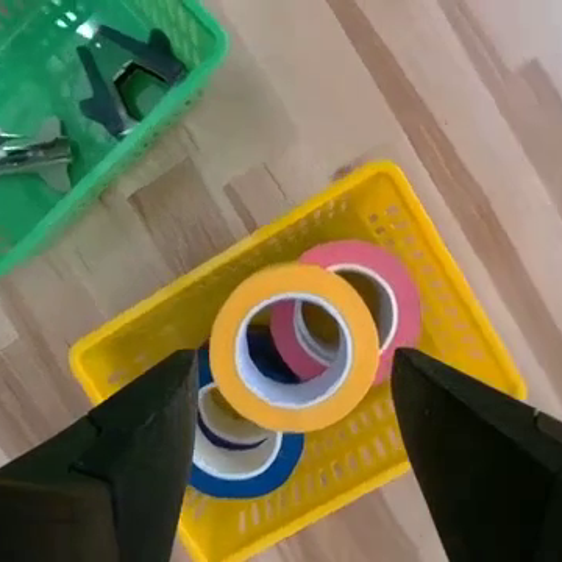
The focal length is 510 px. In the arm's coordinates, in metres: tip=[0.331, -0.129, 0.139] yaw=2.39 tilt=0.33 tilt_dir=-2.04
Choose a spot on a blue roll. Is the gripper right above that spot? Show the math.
Blue roll: at (242, 445)
Going straight down, the gripper lands at: (303, 316)
Gap right in the image ~ -0.028 m
Gap up in the image ~ -0.062 m
Image right, in the arm's axes = (cos(yaw), sin(yaw)) = (cos(2.39), sin(2.39)) = (-0.731, 0.683)
Image up, in the arm's axes = (-sin(yaw), cos(yaw)) = (-0.683, -0.731)
Move = gap right * image right + gap up * image up = -0.028 * (-0.731, 0.683) + (-0.062) * (-0.683, -0.731) = (0.063, 0.026) m
Target = tip + move = (0.331, -0.129) + (0.063, 0.026) = (0.394, -0.103) m
Length of the move = sqrt(0.063**2 + 0.026**2) = 0.068 m
Lined up (within 0.02 m)? 0.068 >= 0.02, so no
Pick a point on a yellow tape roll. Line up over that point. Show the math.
Yellow tape roll: at (292, 347)
Going straight down, the gripper lands at: (303, 316)
Gap right in the image ~ -0.005 m
Gap up in the image ~ -0.013 m
Image right, in the arm's axes = (cos(yaw), sin(yaw)) = (cos(2.39), sin(2.39)) = (-0.731, 0.683)
Image up, in the arm's axes = (-sin(yaw), cos(yaw)) = (-0.683, -0.731)
Move = gap right * image right + gap up * image up = -0.005 * (-0.731, 0.683) + (-0.013) * (-0.683, -0.731) = (0.013, 0.006) m
Target = tip + move = (0.331, -0.129) + (0.013, 0.006) = (0.344, -0.123) m
Length of the move = sqrt(0.013**2 + 0.006**2) = 0.014 m
Lined up before the move (within 0.02 m)? 0.014 < 0.02, so yes
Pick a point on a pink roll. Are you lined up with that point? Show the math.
Pink roll: at (386, 297)
Going straight down, the gripper lands at: (303, 316)
Gap right in the image ~ 0.032 m
Gap up in the image ~ 0.008 m
Image right, in the arm's axes = (cos(yaw), sin(yaw)) = (cos(2.39), sin(2.39)) = (-0.731, 0.683)
Image up, in the arm's axes = (-sin(yaw), cos(yaw)) = (-0.683, -0.731)
Move = gap right * image right + gap up * image up = 0.032 * (-0.731, 0.683) + 0.008 * (-0.683, -0.731) = (-0.029, 0.016) m
Target = tip + move = (0.331, -0.129) + (-0.029, 0.016) = (0.302, -0.113) m
Length of the move = sqrt((-0.029)**2 + 0.016**2) = 0.033 m
Lined up (within 0.02 m)? 0.033 >= 0.02, so no
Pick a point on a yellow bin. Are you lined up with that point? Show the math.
Yellow bin: at (456, 334)
Going straight down, the gripper lands at: (303, 316)
Gap right in the image ~ 0.066 m
Gap up in the image ~ -0.009 m
Image right, in the arm's axes = (cos(yaw), sin(yaw)) = (cos(2.39), sin(2.39)) = (-0.731, 0.683)
Image up, in the arm's axes = (-sin(yaw), cos(yaw)) = (-0.683, -0.731)
Move = gap right * image right + gap up * image up = 0.066 * (-0.731, 0.683) + (-0.009) * (-0.683, -0.731) = (-0.042, 0.052) m
Target = tip + move = (0.331, -0.129) + (-0.042, 0.052) = (0.289, -0.077) m
Length of the move = sqrt((-0.042)**2 + 0.052**2) = 0.067 m
Lined up (within 0.02 m)? 0.067 >= 0.02, so no
